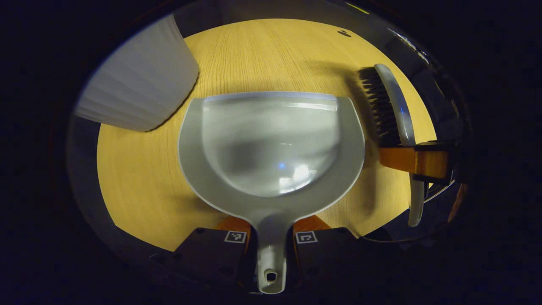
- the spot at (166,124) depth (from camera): 5.0 in.
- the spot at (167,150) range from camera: 5.0 in.
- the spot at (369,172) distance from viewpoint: 5.2 in.
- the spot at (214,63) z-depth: 5.3 in.
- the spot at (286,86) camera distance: 5.3 in.
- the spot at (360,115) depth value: 5.4 in.
